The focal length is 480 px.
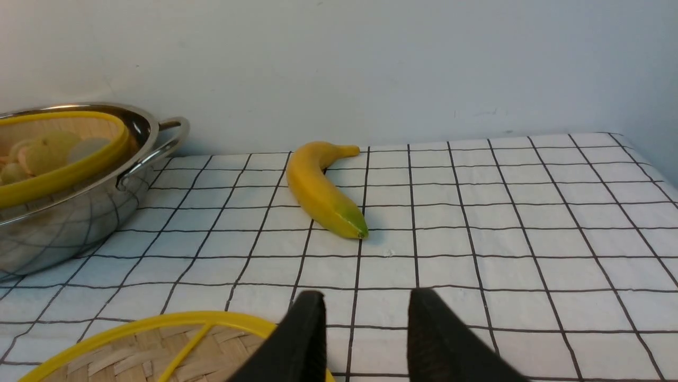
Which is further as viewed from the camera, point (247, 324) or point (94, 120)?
point (94, 120)

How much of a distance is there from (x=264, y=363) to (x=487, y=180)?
431 mm

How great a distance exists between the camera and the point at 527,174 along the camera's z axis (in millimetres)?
486

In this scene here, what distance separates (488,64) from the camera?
50.7 centimetres

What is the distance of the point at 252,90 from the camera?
541 millimetres

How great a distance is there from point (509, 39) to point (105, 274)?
44.0 cm

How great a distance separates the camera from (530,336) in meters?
0.311

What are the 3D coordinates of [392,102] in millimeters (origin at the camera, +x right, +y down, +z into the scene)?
(49, -109, 538)

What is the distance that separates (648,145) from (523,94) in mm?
162

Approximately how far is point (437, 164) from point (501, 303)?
21.4 centimetres

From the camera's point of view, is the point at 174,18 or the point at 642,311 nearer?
the point at 642,311

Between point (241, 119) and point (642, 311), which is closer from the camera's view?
point (642, 311)

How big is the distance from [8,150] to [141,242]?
208 mm

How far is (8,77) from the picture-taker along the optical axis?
551mm

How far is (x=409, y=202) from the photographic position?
462 millimetres

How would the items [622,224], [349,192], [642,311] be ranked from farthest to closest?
[349,192] > [622,224] > [642,311]

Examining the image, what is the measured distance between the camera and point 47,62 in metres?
0.536

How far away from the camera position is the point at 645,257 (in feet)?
1.201

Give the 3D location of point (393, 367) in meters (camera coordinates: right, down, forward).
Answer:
(0.028, 0.105, 0.301)

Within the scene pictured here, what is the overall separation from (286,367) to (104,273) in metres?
0.387

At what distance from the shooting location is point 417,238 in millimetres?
412

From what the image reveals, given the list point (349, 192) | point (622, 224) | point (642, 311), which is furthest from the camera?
point (349, 192)

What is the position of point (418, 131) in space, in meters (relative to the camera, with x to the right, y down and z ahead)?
(0.080, -0.079, 0.559)
